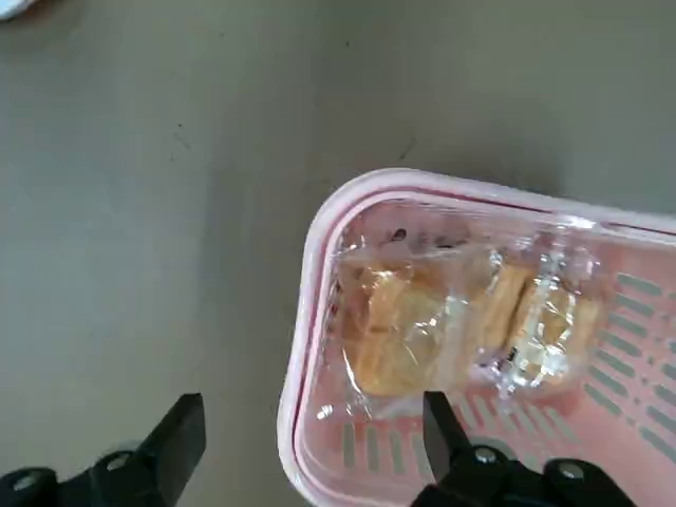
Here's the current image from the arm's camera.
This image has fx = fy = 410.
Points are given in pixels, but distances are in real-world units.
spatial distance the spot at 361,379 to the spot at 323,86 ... 23.3 cm
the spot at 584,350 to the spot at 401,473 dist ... 16.0 cm
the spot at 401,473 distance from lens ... 28.5 cm
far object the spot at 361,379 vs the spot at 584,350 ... the spot at 584,350
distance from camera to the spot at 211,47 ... 33.2 cm
